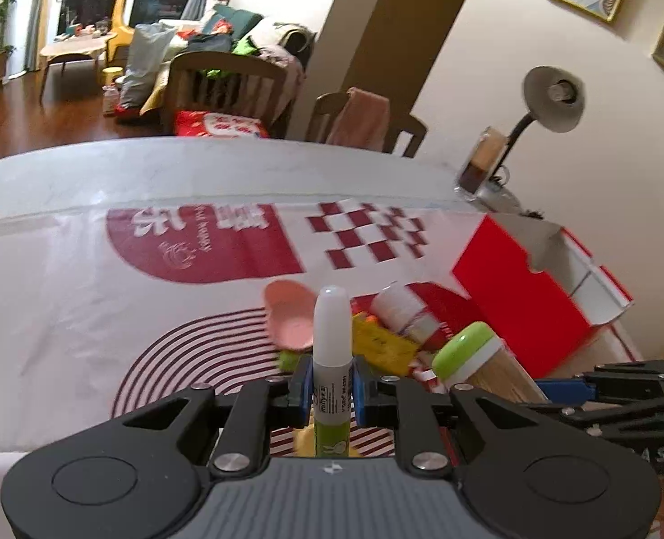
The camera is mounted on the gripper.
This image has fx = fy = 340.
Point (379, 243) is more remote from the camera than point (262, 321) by 14 centimetres.
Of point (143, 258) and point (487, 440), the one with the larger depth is point (143, 258).
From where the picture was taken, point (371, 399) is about 10 centimetres away.
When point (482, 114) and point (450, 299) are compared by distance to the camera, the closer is point (450, 299).
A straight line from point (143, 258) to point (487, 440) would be 34 centimetres long.
